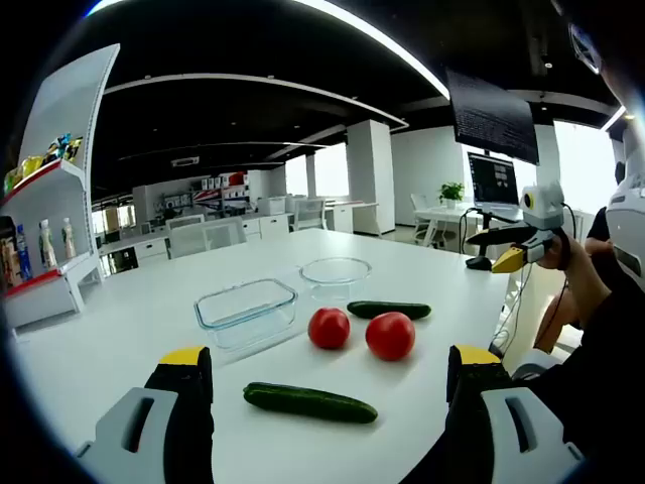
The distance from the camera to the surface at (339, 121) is 432.6 centimetres.
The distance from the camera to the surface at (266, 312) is 34.8 centimetres.
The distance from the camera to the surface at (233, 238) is 121.2 centimetres.
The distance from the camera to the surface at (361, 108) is 361.0 centimetres.
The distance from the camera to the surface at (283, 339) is 35.4 centimetres.
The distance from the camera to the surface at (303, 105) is 336.3 centimetres.
